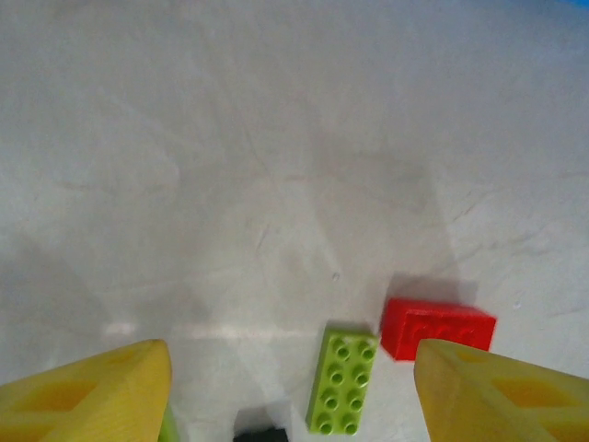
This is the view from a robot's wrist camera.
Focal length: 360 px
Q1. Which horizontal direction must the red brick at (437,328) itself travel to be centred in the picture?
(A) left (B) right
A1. (A) left

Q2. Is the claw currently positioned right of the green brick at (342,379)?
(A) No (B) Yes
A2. (A) No

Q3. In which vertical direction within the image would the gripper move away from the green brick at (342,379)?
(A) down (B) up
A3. (B) up

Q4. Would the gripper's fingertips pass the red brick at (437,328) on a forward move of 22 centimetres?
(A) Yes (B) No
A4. (A) Yes

